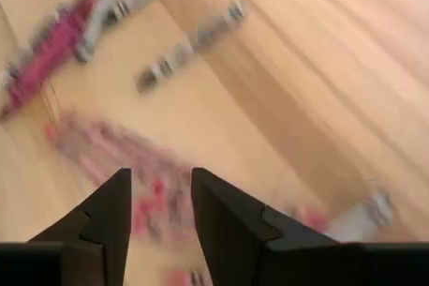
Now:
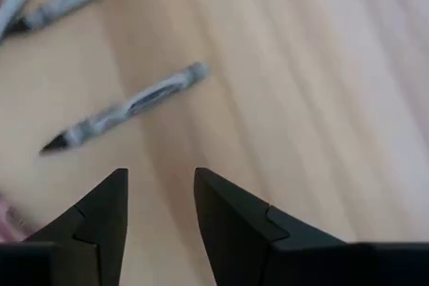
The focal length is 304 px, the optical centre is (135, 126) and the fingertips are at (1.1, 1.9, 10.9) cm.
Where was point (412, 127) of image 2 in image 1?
out of view
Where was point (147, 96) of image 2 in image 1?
[205, 35]
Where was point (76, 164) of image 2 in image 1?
[168, 96]
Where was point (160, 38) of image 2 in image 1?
[205, 0]
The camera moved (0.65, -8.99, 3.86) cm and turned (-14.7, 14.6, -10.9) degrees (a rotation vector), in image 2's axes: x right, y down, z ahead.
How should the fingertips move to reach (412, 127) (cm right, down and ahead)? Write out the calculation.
In image 1: out of view, so can't triangulate
Estimated depth: about 16.6 cm
Right of the camera: about 15.3 cm
Down from the camera: about 0.0 cm
Offset = (right, down, depth) - fingertips = (15.3, 0.0, 16.6) - (1.1, 1.9, 10.9) = (14.2, -1.9, 5.7) cm
If I closed now, would that point be between the fingertips? no
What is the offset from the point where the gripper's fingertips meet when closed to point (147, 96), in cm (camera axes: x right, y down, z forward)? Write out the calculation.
In image 1: (205, 35)
Lens distortion: small
Without the rotation = (205, 35) rotated by (14.7, -14.6, 10.9) degrees = (155, -45)
Parallax in y = -45 - 96 = -141 px
Pixels from centre = -45 - 126 = -171 px
Depth = (focal length * move down - pixels from centre * move ahead) / parallax = (304 * (-8.99) - (-171) * 3.86) / (-141) = (-2732.96 - (-660.06)) / (-141) = -2072.9 / (-141) = 14.7 cm
Right of the camera = (x - centre x) * depth / focal length = (147 - 135) * 14.7 / 304 = 0.6 cm
Down from the camera = (y - centre y) * depth / focal length = (96 - 126) * 14.7 / 304 = -1.5 cm
Offset = (right, down, depth) - fingertips = (0.6, -1.5, 14.7) - (1.1, 1.9, 10.9) = (-0.5, -3.4, 3.8) cm
If I closed now, would that point be between the fingertips? no
